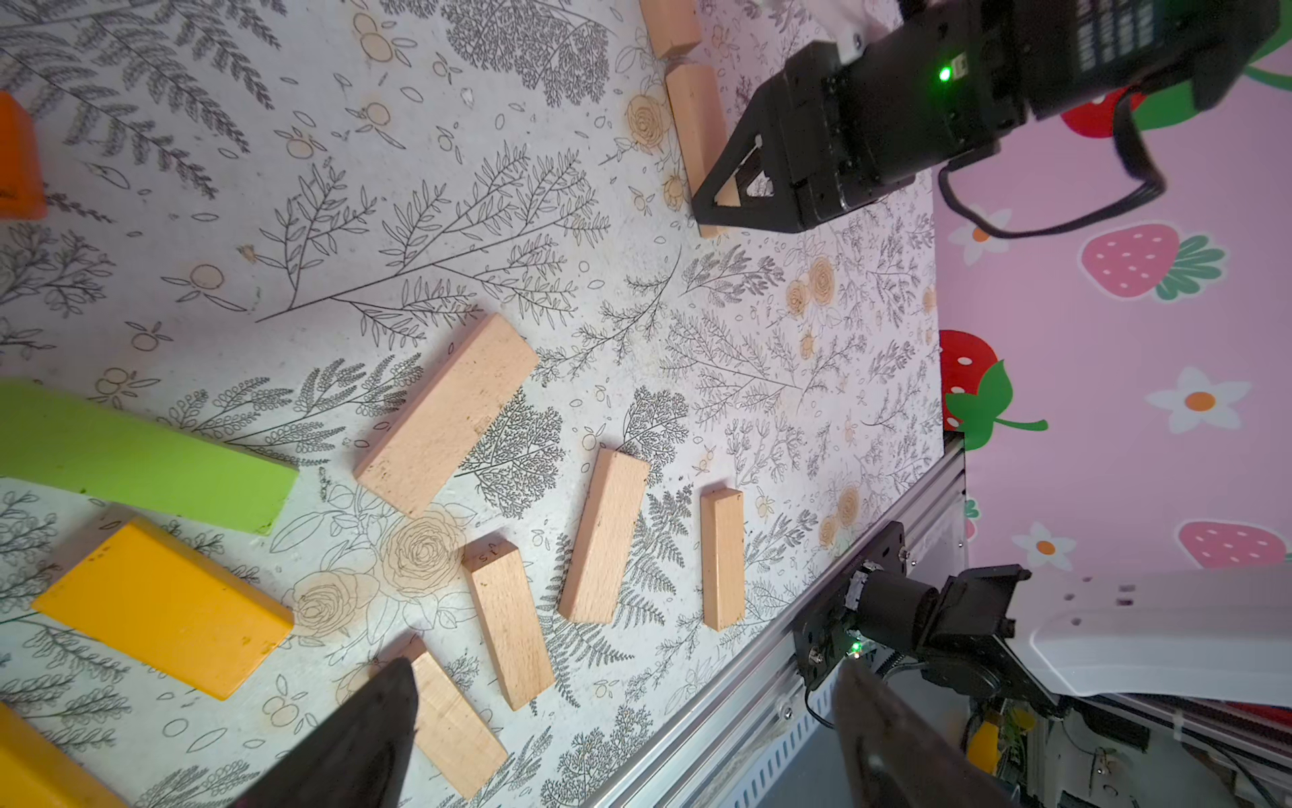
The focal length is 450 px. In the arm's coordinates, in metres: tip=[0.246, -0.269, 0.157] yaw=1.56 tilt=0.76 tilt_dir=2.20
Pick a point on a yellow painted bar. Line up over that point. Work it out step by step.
Yellow painted bar: at (160, 608)
Where the gripper would land: (439, 524)
Error right in the picture ~ -0.090 m
Error up in the picture ~ -0.009 m
Picture right, in the arm's axes = (cos(yaw), sin(yaw)) = (cos(1.56), sin(1.56)) = (0.011, 1.000)
Picture up, in the arm's axes = (-sin(yaw), cos(yaw)) = (-1.000, 0.011)
Move = error right * picture right + error up * picture up = -0.090 * (0.011, 1.000) + (-0.009) * (-1.000, 0.011) = (0.008, -0.090) m
Target = tip + move = (0.246, -0.269) + (0.008, -0.090) = (0.254, -0.359) m
Distance to move = sqrt(0.008**2 + (-0.090)**2) = 0.090 m
Lined up to begin with (within 0.02 m)? 0.090 >= 0.02, so no
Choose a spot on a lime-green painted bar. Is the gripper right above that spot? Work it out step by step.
Lime-green painted bar: at (140, 455)
Where the gripper would land: (439, 524)
Error right in the picture ~ -0.093 m
Error up in the picture ~ 0.038 m
Picture right, in the arm's axes = (cos(yaw), sin(yaw)) = (cos(1.56), sin(1.56)) = (0.011, 1.000)
Picture up, in the arm's axes = (-sin(yaw), cos(yaw)) = (-1.000, 0.011)
Move = error right * picture right + error up * picture up = -0.093 * (0.011, 1.000) + 0.038 * (-1.000, 0.011) = (-0.039, -0.093) m
Target = tip + move = (0.246, -0.269) + (-0.039, -0.093) = (0.207, -0.362) m
Distance to move = sqrt((-0.039)**2 + (-0.093)**2) = 0.101 m
Lined up (within 0.02 m)? 0.101 >= 0.02, so no
